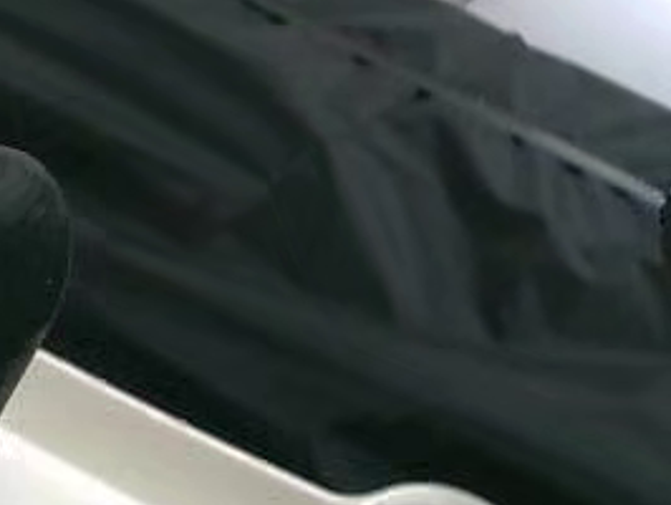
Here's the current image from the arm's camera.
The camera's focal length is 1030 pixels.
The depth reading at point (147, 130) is 0.387 m.
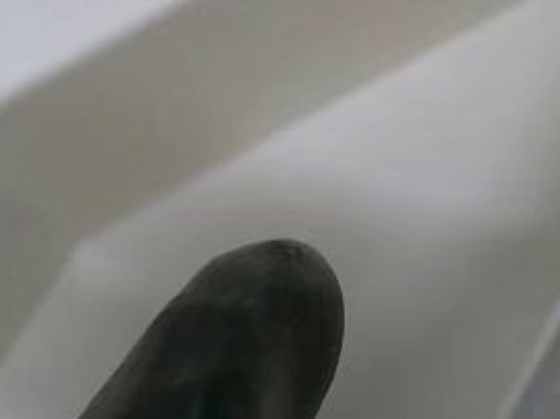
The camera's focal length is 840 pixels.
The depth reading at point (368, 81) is 0.136 m.
